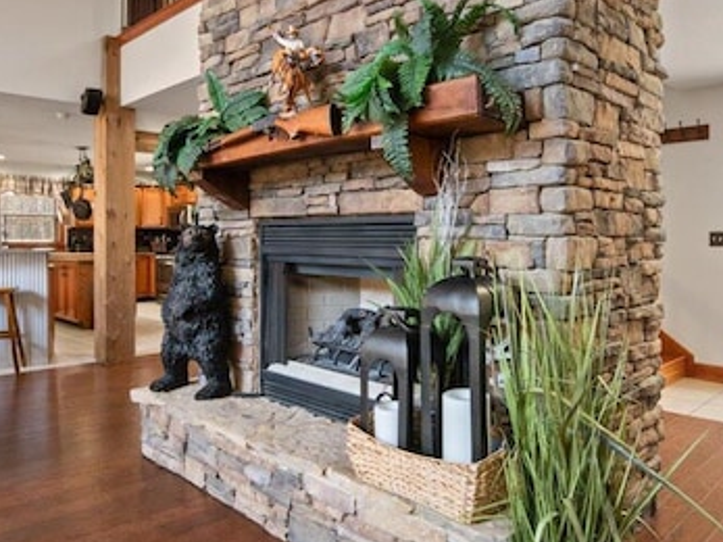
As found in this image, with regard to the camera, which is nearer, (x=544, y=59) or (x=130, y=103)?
(x=544, y=59)

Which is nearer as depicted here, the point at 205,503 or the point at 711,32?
the point at 205,503

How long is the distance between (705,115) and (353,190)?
3391mm

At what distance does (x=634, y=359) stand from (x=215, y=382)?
1.86 m

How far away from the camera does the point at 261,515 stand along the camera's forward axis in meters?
2.40

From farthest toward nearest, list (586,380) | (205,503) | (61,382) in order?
(61,382)
(205,503)
(586,380)

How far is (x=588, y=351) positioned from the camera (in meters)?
1.59

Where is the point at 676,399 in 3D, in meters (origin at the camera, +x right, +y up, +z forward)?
(2.10, -0.84, 4.24)

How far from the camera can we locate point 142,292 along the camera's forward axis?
30.8 ft

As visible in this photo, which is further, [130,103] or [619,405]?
[130,103]

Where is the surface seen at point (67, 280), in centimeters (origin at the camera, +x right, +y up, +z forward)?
(-363, -10, 772)

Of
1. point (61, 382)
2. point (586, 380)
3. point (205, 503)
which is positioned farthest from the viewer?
point (61, 382)

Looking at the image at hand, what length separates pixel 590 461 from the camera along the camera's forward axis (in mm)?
1504

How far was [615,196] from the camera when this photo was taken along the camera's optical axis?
7.31ft

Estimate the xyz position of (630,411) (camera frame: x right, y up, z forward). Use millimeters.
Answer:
(988, -512, 2340)

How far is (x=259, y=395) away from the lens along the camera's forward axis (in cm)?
304

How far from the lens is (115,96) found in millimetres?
5135

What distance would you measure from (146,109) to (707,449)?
15.6 ft

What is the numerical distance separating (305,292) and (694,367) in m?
3.33

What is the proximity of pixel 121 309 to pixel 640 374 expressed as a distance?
4280 millimetres

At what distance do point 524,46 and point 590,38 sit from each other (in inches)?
9.6

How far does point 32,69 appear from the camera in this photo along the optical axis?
4731 millimetres

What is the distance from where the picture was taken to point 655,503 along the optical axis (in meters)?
2.56
